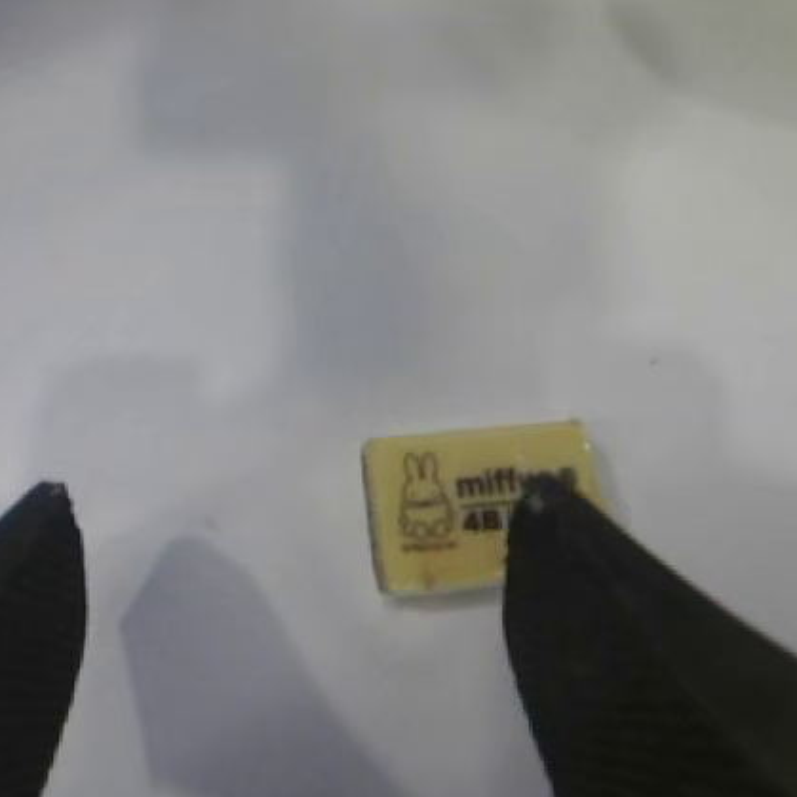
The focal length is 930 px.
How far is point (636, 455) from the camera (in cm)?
14.7
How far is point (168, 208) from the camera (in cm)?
15.4
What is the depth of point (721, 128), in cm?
16.5
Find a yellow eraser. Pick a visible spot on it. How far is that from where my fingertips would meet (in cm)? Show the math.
Where the fingertips would meet: at (291, 506), depth ≈ 12.1 cm
Yellow eraser: at (478, 506), depth ≈ 13.2 cm
Forward = object depth - fingertip depth = 13.2 - 12.1 = 1.1 cm
Right of the fingertips ≈ 2.6 cm
Down from the fingertips ≈ 0.2 cm
Distance = √(forward² + right² + down²) = √(1.1² + 2.6² + 0.2²) = 2.8 cm
